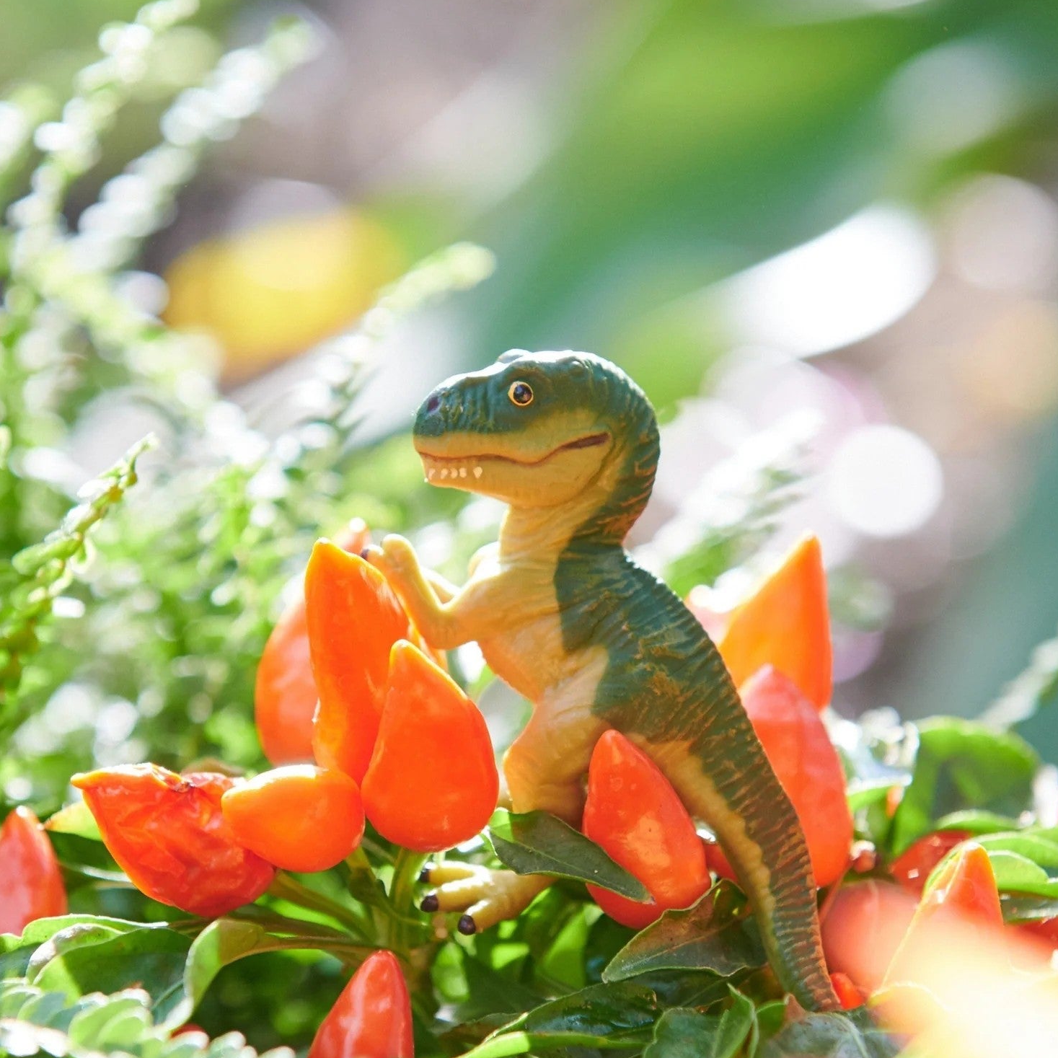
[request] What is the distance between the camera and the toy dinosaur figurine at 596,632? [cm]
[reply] 25.5 cm.
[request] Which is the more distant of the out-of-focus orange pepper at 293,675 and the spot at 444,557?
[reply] The spot at 444,557.
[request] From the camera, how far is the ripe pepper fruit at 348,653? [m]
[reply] 0.245 m.
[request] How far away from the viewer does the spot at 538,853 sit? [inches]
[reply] 9.6 in.
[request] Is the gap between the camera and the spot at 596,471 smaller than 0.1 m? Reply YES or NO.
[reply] NO.
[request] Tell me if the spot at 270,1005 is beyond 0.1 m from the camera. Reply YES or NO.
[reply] YES.
